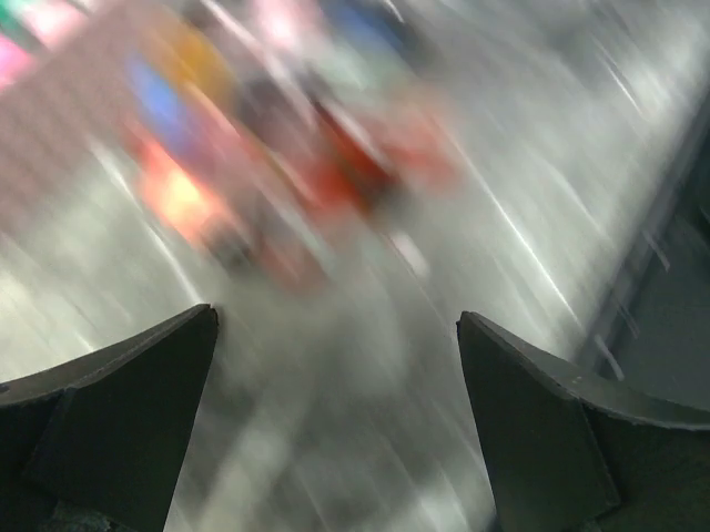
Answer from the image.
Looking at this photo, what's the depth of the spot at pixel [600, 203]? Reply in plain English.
The estimated depth of the spot at pixel [600, 203] from the camera is 19.6cm.
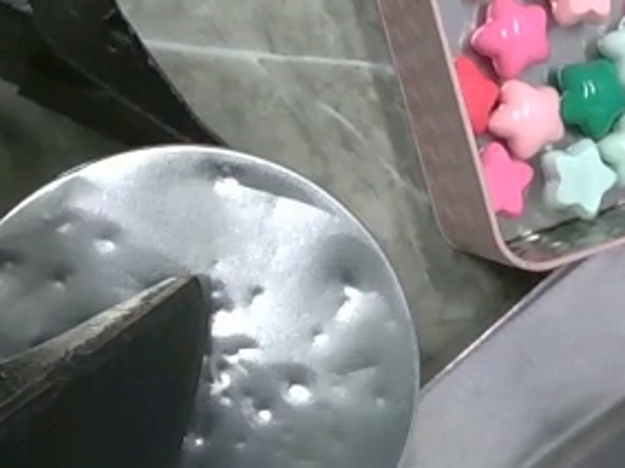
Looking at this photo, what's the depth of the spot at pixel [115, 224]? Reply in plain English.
The estimated depth of the spot at pixel [115, 224] from the camera is 16.3cm.
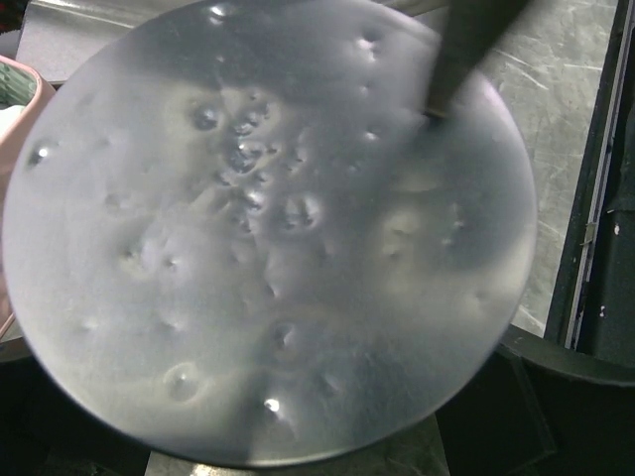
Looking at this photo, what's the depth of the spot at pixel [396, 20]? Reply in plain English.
The estimated depth of the spot at pixel [396, 20] from the camera is 7.0cm.
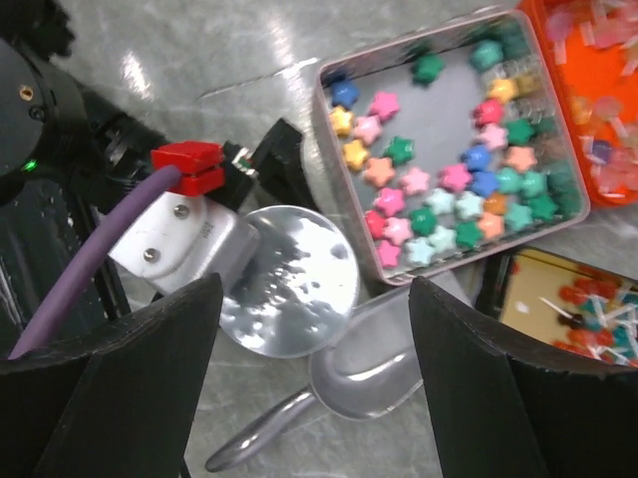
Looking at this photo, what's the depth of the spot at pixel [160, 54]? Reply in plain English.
The estimated depth of the spot at pixel [160, 54] from the camera is 32.0cm.
